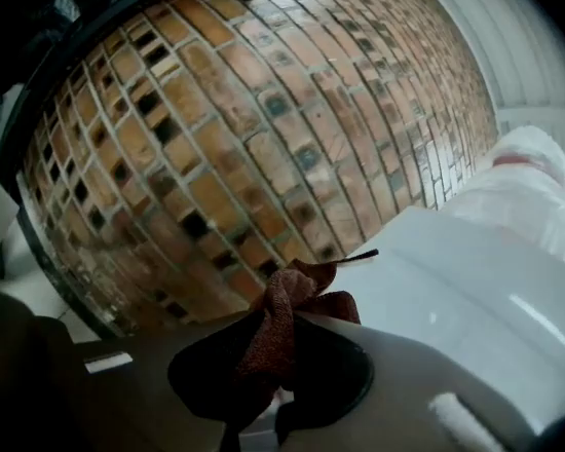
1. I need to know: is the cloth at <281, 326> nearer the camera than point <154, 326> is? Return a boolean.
True
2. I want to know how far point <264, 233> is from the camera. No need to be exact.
284 millimetres
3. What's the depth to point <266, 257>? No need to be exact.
298 millimetres
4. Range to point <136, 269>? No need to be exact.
243 millimetres
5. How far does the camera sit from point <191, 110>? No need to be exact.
202 millimetres
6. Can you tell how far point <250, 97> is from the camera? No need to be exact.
217 millimetres
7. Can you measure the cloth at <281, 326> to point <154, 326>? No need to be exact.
433 millimetres
